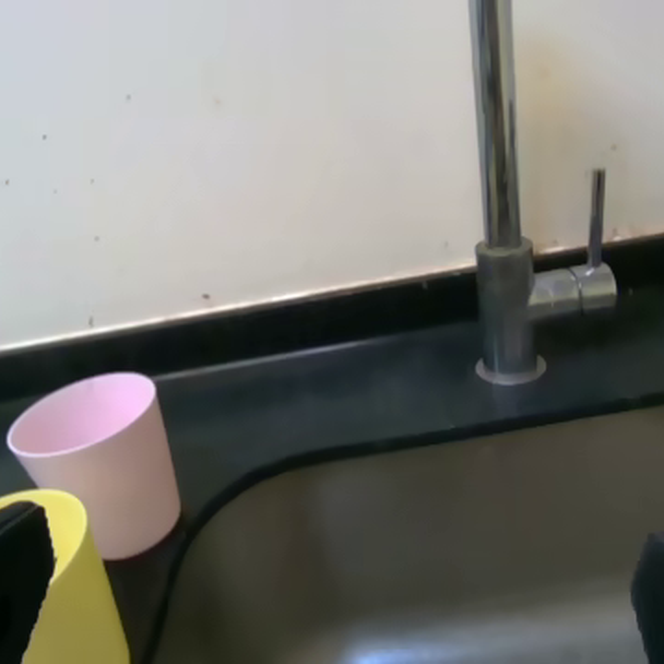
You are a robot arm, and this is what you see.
Should I tell a person facing the camera to turn to their left from the pink cup at pixel x=106, y=443 to find the faucet? yes
If you covered the half of the photo that doesn't show the faucet, which half would stay visible, right or left? right
Scanning the camera image from right to left, does the pink cup at pixel x=106, y=443 show up earlier than the gripper? no
Which sideways error, right or left from the camera's view, does the yellow cup at pixel x=76, y=635 have when the gripper is the reference? left
To touch the faucet, would the camera have to travel farther than the yellow cup at pixel x=76, y=635 is from it? yes
